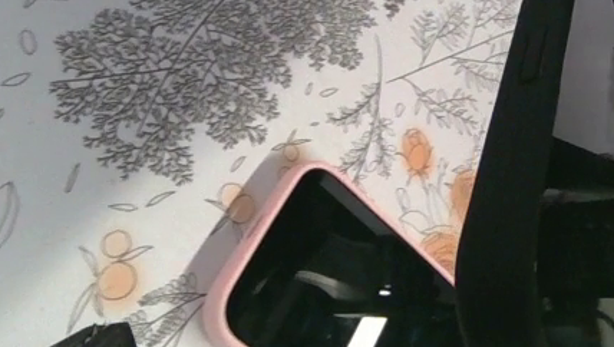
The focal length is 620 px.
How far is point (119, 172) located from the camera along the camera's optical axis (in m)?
0.206

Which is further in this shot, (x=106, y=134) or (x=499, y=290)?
(x=106, y=134)

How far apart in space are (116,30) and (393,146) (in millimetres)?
121

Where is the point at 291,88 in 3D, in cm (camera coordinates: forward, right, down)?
(24.7, -0.5, -3.4)

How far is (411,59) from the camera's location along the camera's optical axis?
0.288 m

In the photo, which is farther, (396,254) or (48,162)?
(396,254)

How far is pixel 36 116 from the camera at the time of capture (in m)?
0.196

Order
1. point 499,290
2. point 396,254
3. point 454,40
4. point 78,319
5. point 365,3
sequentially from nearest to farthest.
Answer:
point 499,290 < point 78,319 < point 396,254 < point 365,3 < point 454,40

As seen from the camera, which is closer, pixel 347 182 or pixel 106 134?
pixel 106 134

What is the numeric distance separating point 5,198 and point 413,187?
0.515 ft

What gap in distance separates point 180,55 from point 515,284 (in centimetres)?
16.4

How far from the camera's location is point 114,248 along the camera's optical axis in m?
0.202

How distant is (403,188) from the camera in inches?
10.73

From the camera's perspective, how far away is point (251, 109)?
0.775ft

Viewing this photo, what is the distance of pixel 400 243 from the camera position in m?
0.252

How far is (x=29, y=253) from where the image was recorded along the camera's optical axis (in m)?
0.190

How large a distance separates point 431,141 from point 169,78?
0.409 ft

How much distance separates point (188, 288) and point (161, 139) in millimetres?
49

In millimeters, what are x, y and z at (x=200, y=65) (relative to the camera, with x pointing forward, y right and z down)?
(227, -37, -39)

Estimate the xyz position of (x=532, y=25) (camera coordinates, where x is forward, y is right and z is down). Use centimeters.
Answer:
(11.7, 4.5, -3.0)

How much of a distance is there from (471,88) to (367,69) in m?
0.069

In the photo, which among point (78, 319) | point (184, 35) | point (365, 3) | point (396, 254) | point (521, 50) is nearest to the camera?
point (521, 50)

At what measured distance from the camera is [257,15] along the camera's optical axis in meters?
0.243
